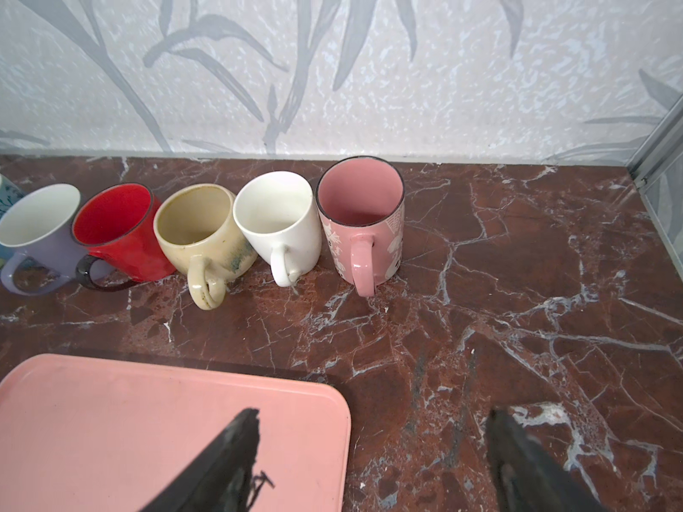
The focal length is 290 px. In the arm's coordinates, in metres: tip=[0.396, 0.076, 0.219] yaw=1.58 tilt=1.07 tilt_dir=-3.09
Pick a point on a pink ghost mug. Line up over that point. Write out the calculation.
Pink ghost mug: pixel (361, 190)
Going straight down, the gripper lands at: (387, 453)
Error right in the picture ~ -0.023 m
Error up in the picture ~ 0.229 m
Picture right, in the arm's axes = (cos(yaw), sin(yaw)) = (cos(1.58), sin(1.58)) = (-0.009, 1.000)
Picture up, in the arm's axes = (-sin(yaw), cos(yaw)) = (-1.000, -0.009)
Move = error right * picture right + error up * picture up = -0.023 * (-0.009, 1.000) + 0.229 * (-1.000, -0.009) = (-0.229, -0.025) m
New position = tip + move = (0.396, 0.076) + (-0.229, -0.025) = (0.167, 0.051) m
Length of the move = sqrt((-0.229)**2 + (-0.025)**2) = 0.230 m
Lined up to begin with (within 0.02 m)? 0.230 >= 0.02, so no
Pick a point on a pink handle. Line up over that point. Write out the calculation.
Pink handle: pixel (361, 240)
Going straight down, the gripper lands at: (387, 453)
Error right in the picture ~ -0.018 m
Error up in the picture ~ 0.145 m
Picture right, in the arm's axes = (cos(yaw), sin(yaw)) = (cos(1.58), sin(1.58)) = (-0.009, 1.000)
Picture up, in the arm's axes = (-sin(yaw), cos(yaw)) = (-1.000, -0.009)
Move = error right * picture right + error up * picture up = -0.018 * (-0.009, 1.000) + 0.145 * (-1.000, -0.009) = (-0.145, -0.019) m
New position = tip + move = (0.396, 0.076) + (-0.145, -0.019) = (0.251, 0.057) m
Length of the move = sqrt((-0.145)**2 + (-0.019)**2) = 0.146 m
Lined up to begin with (within 0.02 m)? 0.146 >= 0.02, so no
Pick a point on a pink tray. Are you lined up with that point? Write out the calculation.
Pink tray: pixel (88, 431)
Going straight down, the gripper lands at: (387, 453)
Error right in the picture ~ -0.300 m
Error up in the picture ~ 0.014 m
Picture right, in the arm's axes = (cos(yaw), sin(yaw)) = (cos(1.58), sin(1.58)) = (-0.009, 1.000)
Picture up, in the arm's axes = (-sin(yaw), cos(yaw)) = (-1.000, -0.009)
Move = error right * picture right + error up * picture up = -0.300 * (-0.009, 1.000) + 0.014 * (-1.000, -0.009) = (-0.011, -0.300) m
New position = tip + move = (0.396, 0.076) + (-0.011, -0.300) = (0.385, -0.224) m
Length of the move = sqrt((-0.011)**2 + (-0.300)**2) = 0.300 m
Lined up (within 0.02 m)? 0.300 >= 0.02, so no
